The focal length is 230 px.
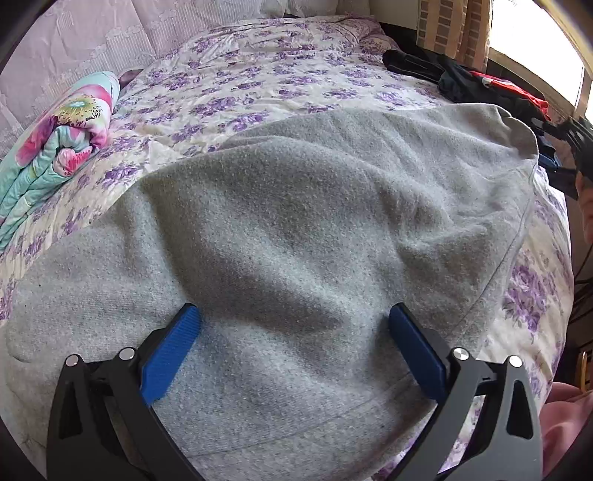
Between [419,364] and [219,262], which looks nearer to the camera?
[419,364]

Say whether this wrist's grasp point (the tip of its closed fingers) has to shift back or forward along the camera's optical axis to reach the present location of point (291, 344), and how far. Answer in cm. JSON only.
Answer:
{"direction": "back", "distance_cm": 3.5}

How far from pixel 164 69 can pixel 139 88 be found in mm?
84

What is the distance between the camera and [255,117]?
9.53 inches

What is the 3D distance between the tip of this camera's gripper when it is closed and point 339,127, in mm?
120

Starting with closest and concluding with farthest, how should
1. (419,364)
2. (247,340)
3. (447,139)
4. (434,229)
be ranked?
(419,364) < (247,340) < (434,229) < (447,139)

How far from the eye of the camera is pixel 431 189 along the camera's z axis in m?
0.14

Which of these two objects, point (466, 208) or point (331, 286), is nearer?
point (331, 286)

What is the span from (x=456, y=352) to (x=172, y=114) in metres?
0.41

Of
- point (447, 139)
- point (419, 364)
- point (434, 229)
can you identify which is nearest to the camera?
point (419, 364)

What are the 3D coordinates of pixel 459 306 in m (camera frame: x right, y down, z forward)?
(0.093, 0.036, 0.100)

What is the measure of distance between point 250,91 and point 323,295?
34.8 cm

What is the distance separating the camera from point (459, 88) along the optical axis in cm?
30.0

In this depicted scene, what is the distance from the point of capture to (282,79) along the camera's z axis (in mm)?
339

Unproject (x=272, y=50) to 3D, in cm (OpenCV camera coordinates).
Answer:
(-6.0, -53.5, 46.0)

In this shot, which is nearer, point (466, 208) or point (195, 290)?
point (195, 290)

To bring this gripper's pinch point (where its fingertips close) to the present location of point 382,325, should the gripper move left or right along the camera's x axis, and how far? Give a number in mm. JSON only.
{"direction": "right", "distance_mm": 44}

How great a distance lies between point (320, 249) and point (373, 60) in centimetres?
74.2

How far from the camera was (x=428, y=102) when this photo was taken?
0.994ft

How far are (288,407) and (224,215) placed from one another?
96 millimetres

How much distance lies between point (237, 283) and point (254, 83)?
0.39 metres

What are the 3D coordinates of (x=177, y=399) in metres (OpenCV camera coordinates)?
(-0.053, 0.072, 0.076)

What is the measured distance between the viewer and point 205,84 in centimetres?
36.4

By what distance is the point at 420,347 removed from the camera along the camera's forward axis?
73 mm

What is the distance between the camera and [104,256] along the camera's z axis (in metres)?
0.10

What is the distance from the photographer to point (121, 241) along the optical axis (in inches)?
4.05

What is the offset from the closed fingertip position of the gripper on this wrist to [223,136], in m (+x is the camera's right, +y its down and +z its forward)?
(-0.077, -0.151, 0.090)
